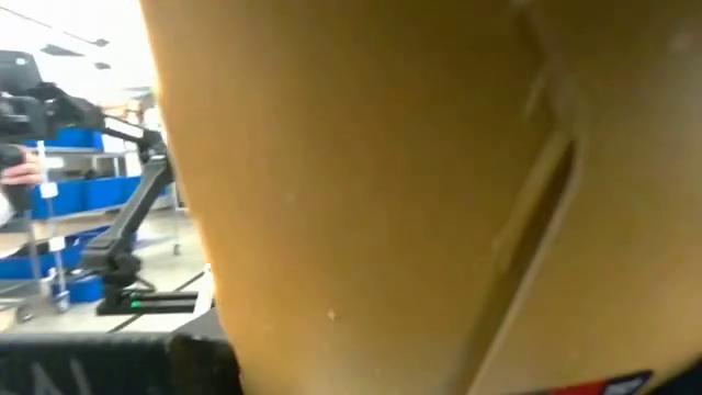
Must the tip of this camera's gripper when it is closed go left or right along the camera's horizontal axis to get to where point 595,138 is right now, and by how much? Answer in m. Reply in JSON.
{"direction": "right", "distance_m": 0.022}

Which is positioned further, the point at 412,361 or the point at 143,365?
the point at 412,361

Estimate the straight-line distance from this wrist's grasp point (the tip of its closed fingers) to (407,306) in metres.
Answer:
0.051

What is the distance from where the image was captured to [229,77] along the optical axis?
54mm

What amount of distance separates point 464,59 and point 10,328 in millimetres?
3890

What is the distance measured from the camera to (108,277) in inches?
29.16

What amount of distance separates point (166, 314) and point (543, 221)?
2.773 ft

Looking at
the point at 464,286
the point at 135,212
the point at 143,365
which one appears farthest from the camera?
the point at 135,212

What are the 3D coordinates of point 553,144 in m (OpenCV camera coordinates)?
(0.028, -0.008, 0.049)

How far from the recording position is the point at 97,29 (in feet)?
11.048

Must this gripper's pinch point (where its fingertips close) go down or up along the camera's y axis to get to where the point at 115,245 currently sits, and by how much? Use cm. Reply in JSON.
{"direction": "down", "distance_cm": 7.8}

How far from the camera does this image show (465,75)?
50 millimetres

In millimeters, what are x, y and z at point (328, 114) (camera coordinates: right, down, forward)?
(-4, -13, 53)

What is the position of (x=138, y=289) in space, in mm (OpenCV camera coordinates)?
(-481, 203, 790)

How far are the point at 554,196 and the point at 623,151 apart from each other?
10mm

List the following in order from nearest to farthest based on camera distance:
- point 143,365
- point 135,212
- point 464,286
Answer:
point 143,365
point 464,286
point 135,212

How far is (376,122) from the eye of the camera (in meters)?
0.053

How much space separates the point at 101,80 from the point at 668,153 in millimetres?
4676

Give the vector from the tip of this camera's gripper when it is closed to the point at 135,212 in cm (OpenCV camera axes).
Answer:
(-48.6, 1.1, 66.1)

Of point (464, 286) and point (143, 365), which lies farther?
point (464, 286)

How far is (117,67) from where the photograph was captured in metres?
3.711

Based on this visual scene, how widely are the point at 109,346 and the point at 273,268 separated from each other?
0.089 ft

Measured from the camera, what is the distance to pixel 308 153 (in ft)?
0.180

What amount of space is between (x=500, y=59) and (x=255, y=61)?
0.035 m

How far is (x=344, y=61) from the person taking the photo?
2.02 inches

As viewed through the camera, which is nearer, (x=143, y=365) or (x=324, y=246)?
(x=143, y=365)

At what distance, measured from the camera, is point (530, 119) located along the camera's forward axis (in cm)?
4.9
